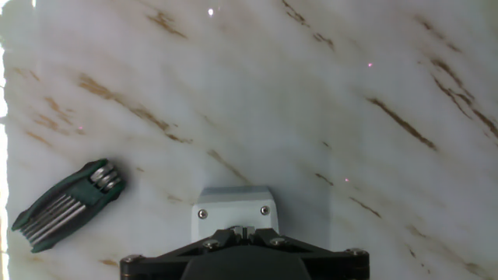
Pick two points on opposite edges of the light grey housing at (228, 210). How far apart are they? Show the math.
Actual size ≈ 6.9 cm
Opposite edges: (191, 215), (275, 206)
Size in pixels = √((275 - 191)² + (215 - 206)²) = 84 px
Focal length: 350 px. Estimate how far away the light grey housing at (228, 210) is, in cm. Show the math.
Depth = focal length · actual size / size in pixels = 350 · 6.9 / 84 = 28.8 cm
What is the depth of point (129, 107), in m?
0.348
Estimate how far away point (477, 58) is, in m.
0.360
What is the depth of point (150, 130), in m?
0.350
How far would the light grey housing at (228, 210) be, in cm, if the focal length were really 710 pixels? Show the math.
Depth = focal length · actual size / size in pixels = 710 · 6.9 / 84 = 58.3 cm
